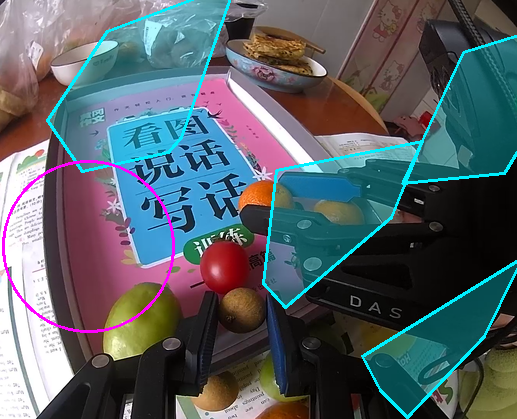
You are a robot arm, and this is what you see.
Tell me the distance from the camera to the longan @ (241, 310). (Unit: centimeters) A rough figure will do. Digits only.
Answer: 10
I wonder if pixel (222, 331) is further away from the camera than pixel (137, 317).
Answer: Yes
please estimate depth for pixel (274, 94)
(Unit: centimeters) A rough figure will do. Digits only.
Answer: 35
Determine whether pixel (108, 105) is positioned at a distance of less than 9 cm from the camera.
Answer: No
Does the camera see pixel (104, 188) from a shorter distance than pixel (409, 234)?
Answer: No
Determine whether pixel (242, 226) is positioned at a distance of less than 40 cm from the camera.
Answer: Yes
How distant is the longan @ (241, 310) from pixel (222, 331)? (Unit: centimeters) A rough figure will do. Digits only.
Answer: 4
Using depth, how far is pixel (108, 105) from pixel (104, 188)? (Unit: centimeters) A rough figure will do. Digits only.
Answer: 14
